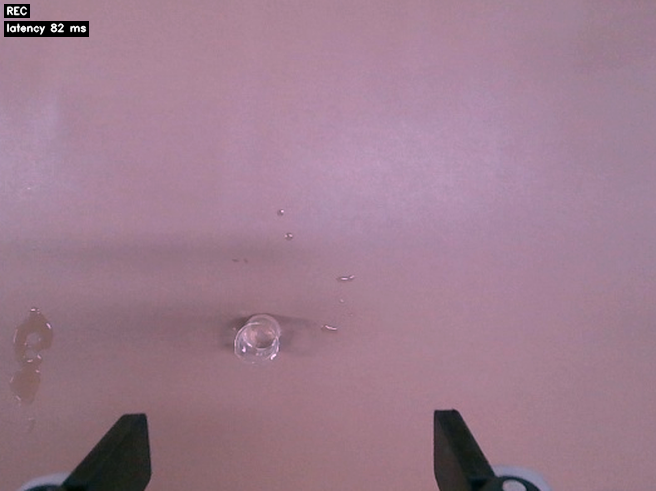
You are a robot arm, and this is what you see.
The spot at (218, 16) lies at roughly 58cm from the camera.
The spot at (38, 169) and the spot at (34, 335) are 21cm apart.
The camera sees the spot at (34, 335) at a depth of 61cm.
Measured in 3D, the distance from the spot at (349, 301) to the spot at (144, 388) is 29cm.
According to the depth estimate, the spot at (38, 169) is 59cm from the camera.
